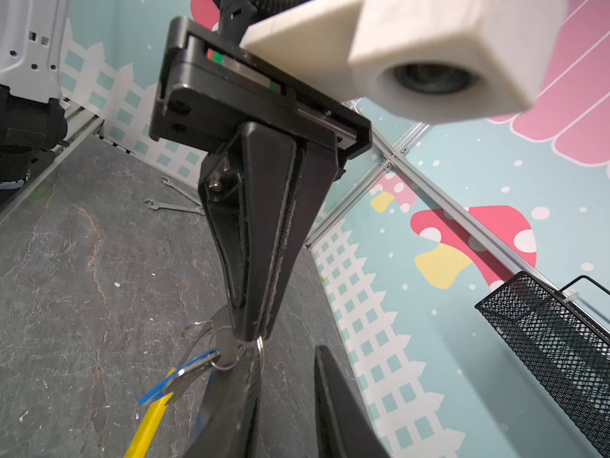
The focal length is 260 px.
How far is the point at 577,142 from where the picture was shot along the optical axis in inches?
21.93

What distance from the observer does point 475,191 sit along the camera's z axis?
66.1 cm

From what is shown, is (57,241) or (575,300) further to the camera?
(575,300)

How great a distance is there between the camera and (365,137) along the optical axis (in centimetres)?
13.8

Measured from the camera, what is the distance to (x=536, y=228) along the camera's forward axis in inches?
21.68

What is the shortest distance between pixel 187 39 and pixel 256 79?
0.026 metres

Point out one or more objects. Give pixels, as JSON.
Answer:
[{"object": "key", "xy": [185, 379]}]

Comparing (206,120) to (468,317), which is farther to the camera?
(468,317)

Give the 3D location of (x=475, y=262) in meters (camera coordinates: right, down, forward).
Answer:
(0.378, 0.069, 0.602)

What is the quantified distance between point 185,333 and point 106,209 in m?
0.256

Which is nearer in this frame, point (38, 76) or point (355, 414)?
point (355, 414)

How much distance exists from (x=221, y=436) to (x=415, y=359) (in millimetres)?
655

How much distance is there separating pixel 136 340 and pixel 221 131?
0.367m

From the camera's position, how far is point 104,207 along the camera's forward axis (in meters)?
0.440

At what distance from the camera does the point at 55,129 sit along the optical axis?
12.07 inches

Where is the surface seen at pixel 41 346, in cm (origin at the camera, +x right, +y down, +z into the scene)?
(-29.6, 12.4, 27.1)

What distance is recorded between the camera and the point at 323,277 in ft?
2.978

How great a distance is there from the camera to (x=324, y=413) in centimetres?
7.8
